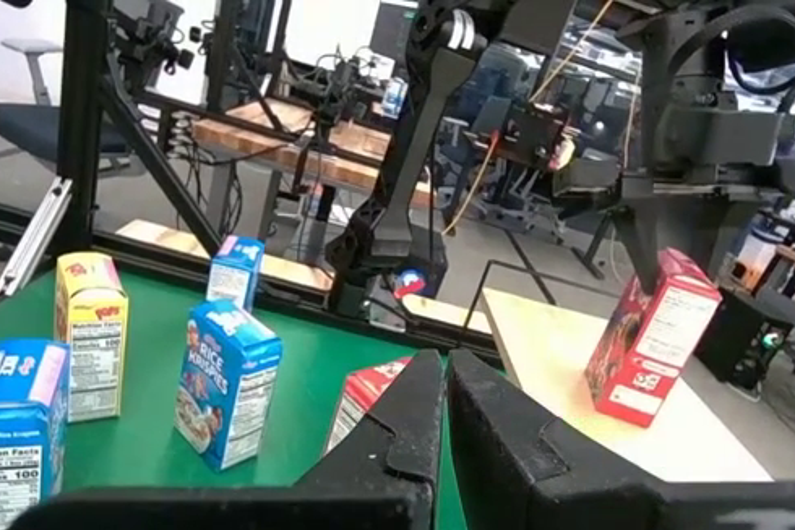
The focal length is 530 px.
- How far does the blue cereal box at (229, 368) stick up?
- ~12.4 cm
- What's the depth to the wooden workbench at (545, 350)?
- ~49.2 cm
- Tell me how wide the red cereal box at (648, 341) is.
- ~6.9 cm
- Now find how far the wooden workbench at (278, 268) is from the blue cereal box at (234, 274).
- ~29.3 cm
